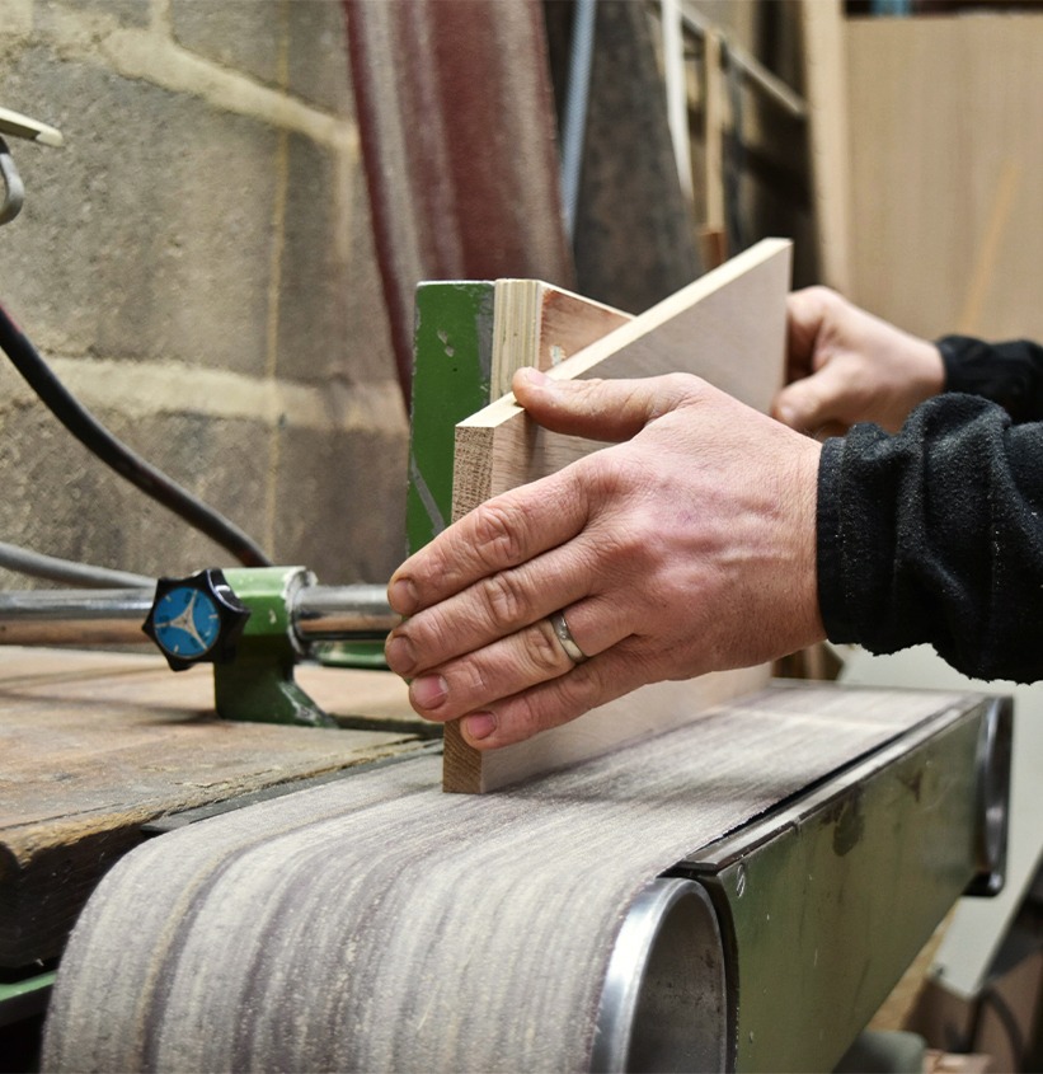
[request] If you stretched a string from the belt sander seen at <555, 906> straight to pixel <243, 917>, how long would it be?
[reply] 0.105 m
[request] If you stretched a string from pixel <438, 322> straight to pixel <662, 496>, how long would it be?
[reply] 0.124 m
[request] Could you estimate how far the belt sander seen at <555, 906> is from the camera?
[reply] 0.616 m
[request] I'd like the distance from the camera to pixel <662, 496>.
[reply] 0.760 m
